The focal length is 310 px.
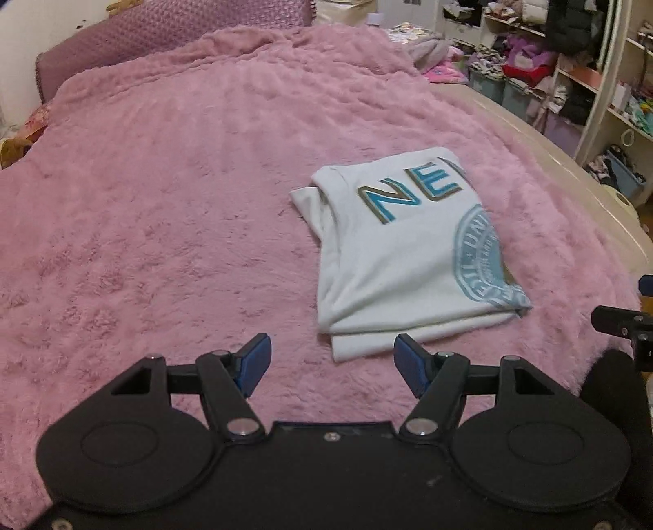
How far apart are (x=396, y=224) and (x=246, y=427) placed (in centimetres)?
30.1

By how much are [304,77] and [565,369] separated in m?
0.905

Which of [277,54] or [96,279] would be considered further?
[277,54]

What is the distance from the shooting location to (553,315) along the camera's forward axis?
247mm

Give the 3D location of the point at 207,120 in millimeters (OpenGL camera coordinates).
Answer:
(-281, 326, -581)

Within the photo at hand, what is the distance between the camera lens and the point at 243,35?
3.940 feet

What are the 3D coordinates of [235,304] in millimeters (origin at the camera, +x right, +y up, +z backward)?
(-96, -36, -287)

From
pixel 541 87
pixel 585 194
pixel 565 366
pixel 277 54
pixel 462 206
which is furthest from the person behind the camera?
pixel 541 87

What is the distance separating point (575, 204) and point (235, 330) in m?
0.481

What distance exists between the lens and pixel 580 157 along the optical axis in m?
1.298

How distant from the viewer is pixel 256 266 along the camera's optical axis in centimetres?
32.0

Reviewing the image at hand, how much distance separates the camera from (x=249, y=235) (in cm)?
34.7

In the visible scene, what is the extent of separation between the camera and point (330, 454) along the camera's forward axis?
0.055 metres

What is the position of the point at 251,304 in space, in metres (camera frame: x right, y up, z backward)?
(-0.080, -0.036, -0.287)

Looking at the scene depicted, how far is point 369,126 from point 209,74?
0.767 meters

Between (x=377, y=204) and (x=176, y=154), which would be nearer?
(x=377, y=204)

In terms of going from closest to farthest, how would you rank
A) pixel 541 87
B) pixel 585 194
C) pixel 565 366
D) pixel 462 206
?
pixel 565 366, pixel 462 206, pixel 585 194, pixel 541 87

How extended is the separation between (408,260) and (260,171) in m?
0.268

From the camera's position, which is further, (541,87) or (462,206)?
(541,87)

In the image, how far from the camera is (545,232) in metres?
0.315

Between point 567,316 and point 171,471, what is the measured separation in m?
0.335

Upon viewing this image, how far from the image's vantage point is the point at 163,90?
31.30 inches

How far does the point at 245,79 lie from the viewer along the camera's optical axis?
793 mm
